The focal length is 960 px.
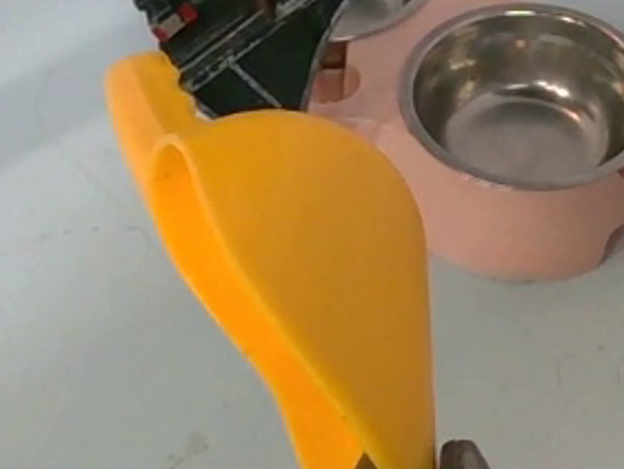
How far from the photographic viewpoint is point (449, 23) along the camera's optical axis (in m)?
0.526

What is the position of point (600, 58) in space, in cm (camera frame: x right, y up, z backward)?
(15.6, 9.4, -51.3)

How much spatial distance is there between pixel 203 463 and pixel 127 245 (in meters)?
0.138

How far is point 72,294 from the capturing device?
508 mm

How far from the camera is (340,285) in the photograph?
0.152 m

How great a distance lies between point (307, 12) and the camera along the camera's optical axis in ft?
1.344

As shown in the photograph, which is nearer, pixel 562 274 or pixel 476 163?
pixel 562 274

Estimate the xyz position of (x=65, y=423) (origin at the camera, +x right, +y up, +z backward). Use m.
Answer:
(-0.115, -0.090, -0.461)

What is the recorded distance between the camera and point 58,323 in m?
0.497

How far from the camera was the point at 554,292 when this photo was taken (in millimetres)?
476

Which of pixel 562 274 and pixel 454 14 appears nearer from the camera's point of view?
pixel 562 274

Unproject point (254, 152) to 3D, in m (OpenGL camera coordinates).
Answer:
(-0.009, 0.013, -0.166)

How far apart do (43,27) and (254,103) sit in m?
0.261

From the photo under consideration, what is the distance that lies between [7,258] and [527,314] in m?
0.274

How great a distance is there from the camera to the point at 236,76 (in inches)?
16.59

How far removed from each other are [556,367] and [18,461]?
256 millimetres

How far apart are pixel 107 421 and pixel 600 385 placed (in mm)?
235

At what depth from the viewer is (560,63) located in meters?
0.529

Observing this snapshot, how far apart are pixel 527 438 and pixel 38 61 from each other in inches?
15.03

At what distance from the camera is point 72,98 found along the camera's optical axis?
0.598m
